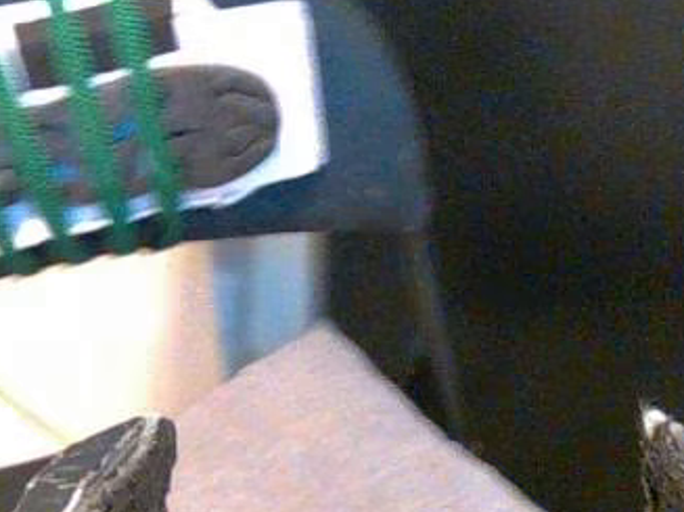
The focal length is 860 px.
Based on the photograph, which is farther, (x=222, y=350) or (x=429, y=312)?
(x=222, y=350)

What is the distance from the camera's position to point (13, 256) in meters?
0.45

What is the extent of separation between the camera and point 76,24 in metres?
0.43

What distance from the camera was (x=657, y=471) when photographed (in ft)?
0.34

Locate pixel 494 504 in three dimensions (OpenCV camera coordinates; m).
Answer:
(0.085, 0.139, 0.477)

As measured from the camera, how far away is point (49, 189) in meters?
0.44

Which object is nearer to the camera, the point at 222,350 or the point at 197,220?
the point at 197,220

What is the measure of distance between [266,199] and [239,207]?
0.057 ft

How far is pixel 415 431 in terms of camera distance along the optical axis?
508 millimetres

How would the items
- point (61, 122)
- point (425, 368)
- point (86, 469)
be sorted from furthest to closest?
1. point (425, 368)
2. point (61, 122)
3. point (86, 469)

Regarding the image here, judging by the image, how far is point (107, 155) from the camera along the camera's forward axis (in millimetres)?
448

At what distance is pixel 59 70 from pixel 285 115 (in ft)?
0.42

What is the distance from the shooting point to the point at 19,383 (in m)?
1.05

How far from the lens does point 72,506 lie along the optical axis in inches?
3.30

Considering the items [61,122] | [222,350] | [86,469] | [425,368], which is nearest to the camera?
[86,469]

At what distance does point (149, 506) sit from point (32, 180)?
14.51 inches

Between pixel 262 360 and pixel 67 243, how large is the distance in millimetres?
152

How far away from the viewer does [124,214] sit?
46.5cm

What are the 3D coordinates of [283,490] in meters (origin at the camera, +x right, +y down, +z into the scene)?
(-0.032, 0.129, 0.463)

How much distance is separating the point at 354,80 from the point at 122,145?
0.14 m

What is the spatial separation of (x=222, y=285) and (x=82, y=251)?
252 mm

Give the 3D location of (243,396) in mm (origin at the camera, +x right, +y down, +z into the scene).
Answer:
(-60, 87, 523)
